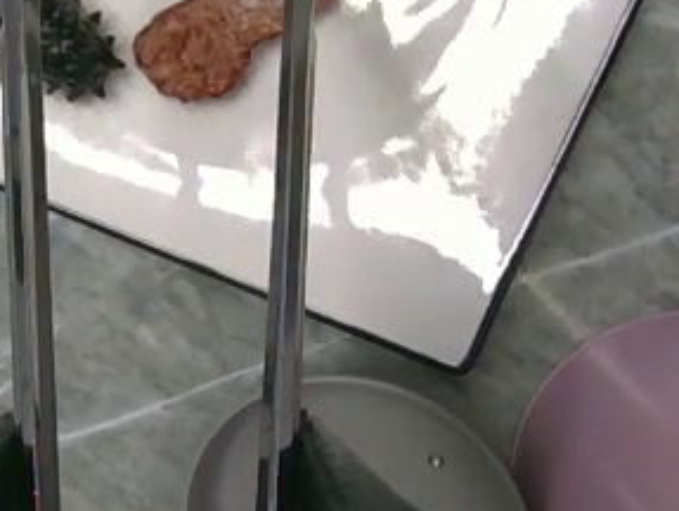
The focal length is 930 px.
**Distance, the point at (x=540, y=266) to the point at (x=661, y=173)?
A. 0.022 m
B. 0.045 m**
B

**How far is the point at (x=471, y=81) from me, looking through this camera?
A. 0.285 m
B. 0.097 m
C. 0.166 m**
A

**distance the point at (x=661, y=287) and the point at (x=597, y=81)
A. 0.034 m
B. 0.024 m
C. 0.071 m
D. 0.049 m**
C

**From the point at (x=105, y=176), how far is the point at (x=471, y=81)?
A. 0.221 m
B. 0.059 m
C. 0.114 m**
C

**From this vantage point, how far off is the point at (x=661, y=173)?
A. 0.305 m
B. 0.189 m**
A

